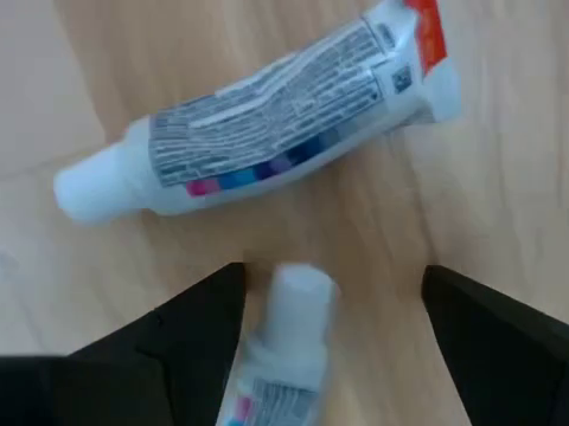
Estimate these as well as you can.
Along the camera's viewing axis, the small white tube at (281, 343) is 10 cm out.
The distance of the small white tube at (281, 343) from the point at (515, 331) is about 6 cm.
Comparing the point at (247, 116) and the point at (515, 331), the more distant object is the point at (247, 116).
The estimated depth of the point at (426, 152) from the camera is 11 cm.
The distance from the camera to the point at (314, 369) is 11 cm.
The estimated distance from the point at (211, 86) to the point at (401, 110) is 5 cm.
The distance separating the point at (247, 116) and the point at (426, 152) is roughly 5 cm.
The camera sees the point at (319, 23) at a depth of 10 cm.
